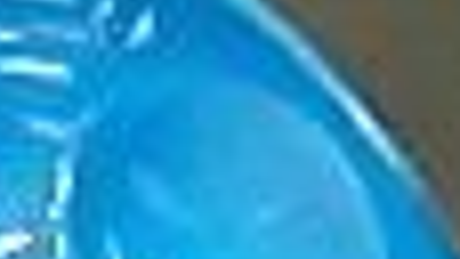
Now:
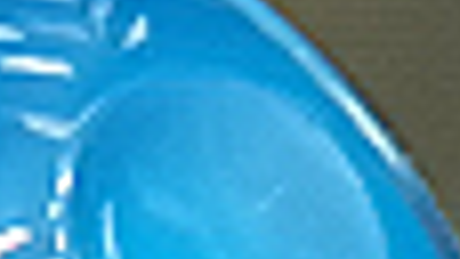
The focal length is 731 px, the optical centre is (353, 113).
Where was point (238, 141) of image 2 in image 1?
moved
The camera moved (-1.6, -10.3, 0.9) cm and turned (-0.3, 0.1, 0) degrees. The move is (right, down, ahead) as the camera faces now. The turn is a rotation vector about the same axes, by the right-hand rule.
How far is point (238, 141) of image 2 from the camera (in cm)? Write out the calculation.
Same point in image 1: it moved, so can't triangulate
Estimated depth ≈ 16.4 cm
